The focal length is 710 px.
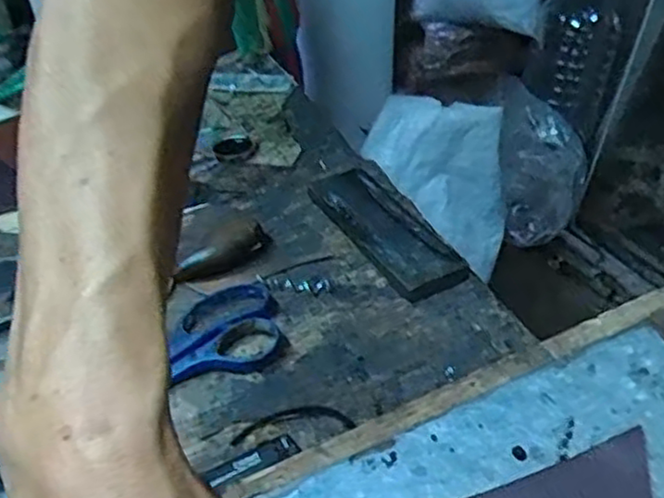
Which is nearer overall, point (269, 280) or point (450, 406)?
point (450, 406)

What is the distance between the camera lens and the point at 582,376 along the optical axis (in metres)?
0.391

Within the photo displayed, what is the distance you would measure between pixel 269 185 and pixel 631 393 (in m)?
0.348

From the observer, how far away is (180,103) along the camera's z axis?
0.852 feet

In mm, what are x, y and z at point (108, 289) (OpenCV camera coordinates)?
(-69, 13, 221)

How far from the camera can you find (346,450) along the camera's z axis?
1.254ft

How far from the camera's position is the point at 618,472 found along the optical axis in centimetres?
35.2

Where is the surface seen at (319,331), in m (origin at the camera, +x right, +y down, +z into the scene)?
(-0.008, 0.056, 0.478)

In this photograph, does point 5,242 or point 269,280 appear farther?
point 5,242

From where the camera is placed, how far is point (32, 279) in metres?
0.232

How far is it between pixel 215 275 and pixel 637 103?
148.3cm

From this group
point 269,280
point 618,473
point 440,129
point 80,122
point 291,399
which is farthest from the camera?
point 440,129

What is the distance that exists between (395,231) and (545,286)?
1.278 meters

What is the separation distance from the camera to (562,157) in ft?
5.248

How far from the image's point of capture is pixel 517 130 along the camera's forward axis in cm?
158.8

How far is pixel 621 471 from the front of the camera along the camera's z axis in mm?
352

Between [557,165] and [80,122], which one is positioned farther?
[557,165]

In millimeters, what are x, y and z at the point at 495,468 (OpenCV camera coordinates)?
(85, 113, 363)

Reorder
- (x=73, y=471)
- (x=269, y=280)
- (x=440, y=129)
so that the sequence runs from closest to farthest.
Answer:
(x=73, y=471) < (x=269, y=280) < (x=440, y=129)

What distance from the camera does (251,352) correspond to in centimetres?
47.3

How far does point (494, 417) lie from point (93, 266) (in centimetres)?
24.2

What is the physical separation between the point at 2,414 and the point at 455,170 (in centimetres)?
93.7

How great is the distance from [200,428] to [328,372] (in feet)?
0.281
